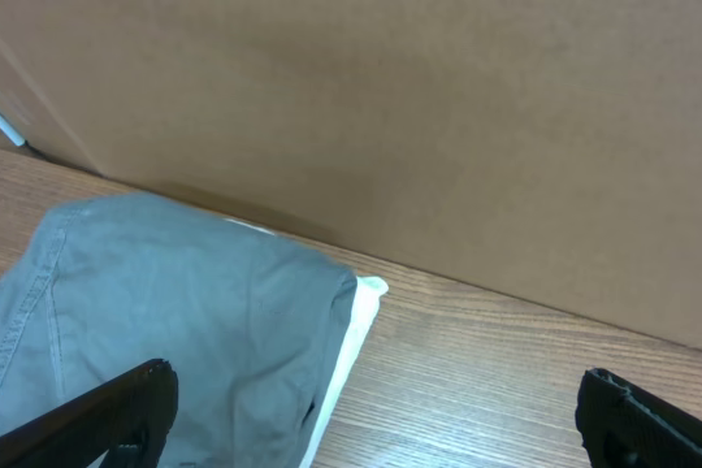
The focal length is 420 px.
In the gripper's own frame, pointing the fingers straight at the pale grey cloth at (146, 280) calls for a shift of 17.3 cm to the left and 9.4 cm down.
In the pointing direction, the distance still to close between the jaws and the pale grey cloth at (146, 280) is 19.3 cm.
